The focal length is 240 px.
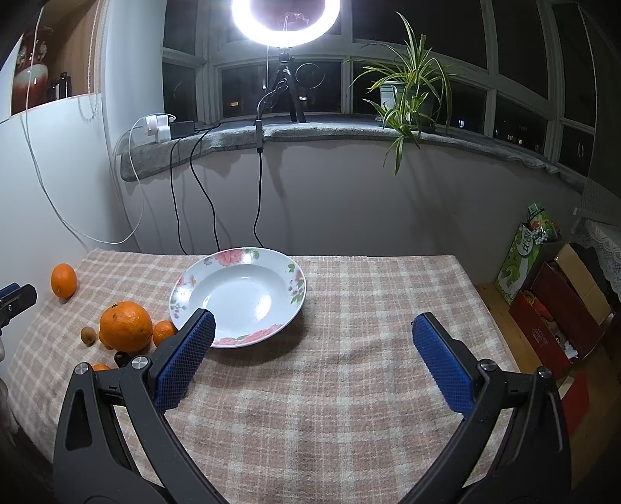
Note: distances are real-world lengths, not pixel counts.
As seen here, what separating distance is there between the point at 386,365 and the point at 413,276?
0.546 feet

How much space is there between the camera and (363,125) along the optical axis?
474 mm

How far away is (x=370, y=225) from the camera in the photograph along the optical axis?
1.820 ft

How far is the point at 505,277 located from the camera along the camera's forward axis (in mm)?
580

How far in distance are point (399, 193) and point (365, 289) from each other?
286 millimetres

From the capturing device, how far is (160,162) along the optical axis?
466 millimetres

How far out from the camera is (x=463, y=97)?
37.55 inches

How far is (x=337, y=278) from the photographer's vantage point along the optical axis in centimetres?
34.7

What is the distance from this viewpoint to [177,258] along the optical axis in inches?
15.29

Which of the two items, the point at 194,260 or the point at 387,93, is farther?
the point at 387,93

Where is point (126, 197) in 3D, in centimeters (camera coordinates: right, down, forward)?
(-52.9, -13.4, 51.9)

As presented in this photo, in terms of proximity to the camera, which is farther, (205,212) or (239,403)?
(205,212)

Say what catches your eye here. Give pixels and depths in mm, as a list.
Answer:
- potted plant (408,85): 349 mm
- large orange (125,326): 193 mm
- empty flowered plate (238,295): 307 mm
- table (349,388): 202 mm

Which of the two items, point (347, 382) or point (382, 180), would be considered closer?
point (347, 382)

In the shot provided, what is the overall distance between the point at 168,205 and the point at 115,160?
0.223 metres

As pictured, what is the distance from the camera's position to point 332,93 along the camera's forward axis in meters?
1.032

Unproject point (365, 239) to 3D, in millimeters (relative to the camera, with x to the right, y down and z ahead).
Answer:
(129, -13, 575)

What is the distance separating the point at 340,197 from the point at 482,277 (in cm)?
55.3
